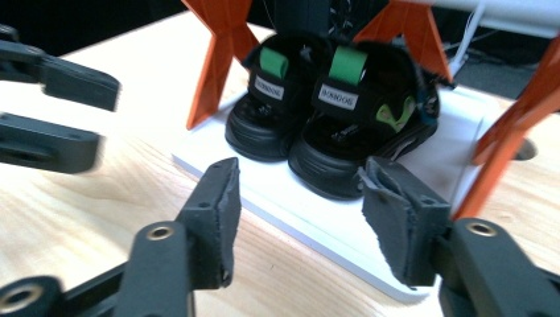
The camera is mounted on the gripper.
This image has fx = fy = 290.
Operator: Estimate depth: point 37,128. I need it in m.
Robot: 0.13 m.
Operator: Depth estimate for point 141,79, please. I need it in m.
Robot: 0.37 m.
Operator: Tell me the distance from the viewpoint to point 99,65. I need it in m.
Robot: 0.41 m.
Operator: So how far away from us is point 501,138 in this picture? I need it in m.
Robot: 0.17 m.
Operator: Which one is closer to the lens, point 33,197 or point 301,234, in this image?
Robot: Point 301,234.
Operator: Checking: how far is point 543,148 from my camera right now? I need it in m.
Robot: 0.27 m.
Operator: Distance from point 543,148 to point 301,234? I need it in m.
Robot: 0.25 m.
